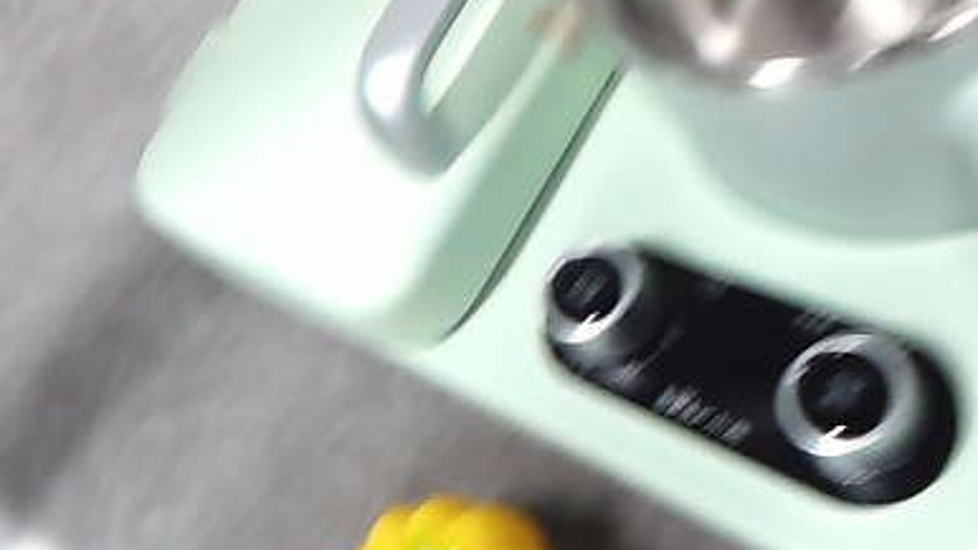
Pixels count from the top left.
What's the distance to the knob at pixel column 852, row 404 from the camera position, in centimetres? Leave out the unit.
28.9
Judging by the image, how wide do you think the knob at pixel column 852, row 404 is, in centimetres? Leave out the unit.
3.6
